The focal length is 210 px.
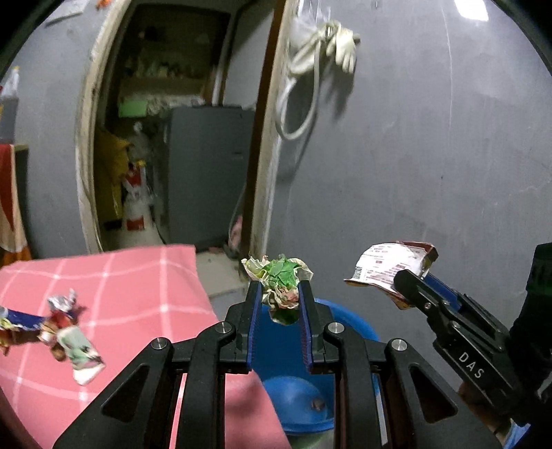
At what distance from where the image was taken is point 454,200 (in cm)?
41.2

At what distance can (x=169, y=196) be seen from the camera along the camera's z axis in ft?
3.176

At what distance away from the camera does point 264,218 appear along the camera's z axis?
0.947 metres

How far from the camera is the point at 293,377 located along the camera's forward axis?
46.7cm

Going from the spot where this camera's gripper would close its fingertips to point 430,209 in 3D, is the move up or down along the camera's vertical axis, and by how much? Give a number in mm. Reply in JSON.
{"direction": "up", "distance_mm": 98}

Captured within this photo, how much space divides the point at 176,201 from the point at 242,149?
0.470 meters

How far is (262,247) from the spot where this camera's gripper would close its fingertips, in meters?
0.877

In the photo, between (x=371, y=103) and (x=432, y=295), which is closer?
(x=432, y=295)

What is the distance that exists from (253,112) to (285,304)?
1234 mm

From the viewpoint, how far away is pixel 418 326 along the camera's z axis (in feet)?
1.710

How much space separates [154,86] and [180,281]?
1.910m

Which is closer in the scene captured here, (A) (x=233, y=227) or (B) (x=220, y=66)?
(A) (x=233, y=227)

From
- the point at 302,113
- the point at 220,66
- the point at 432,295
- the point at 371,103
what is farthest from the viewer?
the point at 220,66

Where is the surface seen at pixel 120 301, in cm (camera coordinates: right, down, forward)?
(-20.0, 8.8, 20.6)

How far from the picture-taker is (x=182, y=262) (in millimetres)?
315

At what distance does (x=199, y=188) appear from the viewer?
41.92 inches

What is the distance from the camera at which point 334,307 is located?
0.381 m

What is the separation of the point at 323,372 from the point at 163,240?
4.739 feet

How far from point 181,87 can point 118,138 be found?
2.481 ft

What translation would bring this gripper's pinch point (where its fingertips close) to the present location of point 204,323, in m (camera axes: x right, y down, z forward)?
(-0.080, 0.064, 0.076)

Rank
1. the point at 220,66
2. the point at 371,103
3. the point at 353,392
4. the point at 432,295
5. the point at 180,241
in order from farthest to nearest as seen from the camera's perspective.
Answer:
the point at 220,66
the point at 180,241
the point at 371,103
the point at 432,295
the point at 353,392

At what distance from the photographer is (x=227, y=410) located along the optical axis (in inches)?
4.96

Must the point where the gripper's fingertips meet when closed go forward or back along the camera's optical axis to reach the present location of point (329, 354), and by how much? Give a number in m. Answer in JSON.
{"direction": "back", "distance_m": 0.066}

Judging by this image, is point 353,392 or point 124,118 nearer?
point 353,392

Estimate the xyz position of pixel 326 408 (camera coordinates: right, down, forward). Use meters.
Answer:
(0.120, 0.432, 0.376)

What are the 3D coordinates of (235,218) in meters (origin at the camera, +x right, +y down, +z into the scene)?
(-0.249, -0.083, 1.256)

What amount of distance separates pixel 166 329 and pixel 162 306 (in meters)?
0.035
